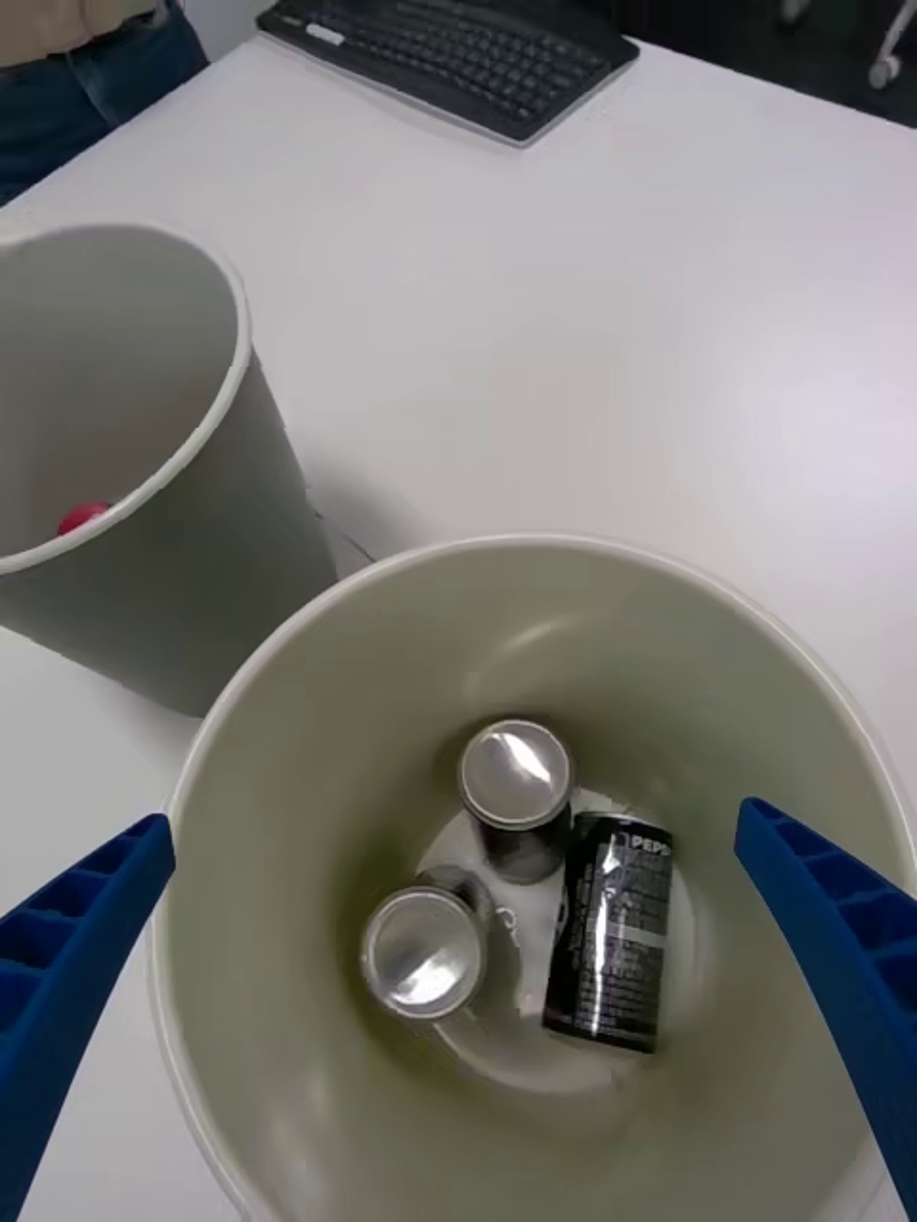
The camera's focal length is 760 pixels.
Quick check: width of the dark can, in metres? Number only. 0.050
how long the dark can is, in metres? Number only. 0.099
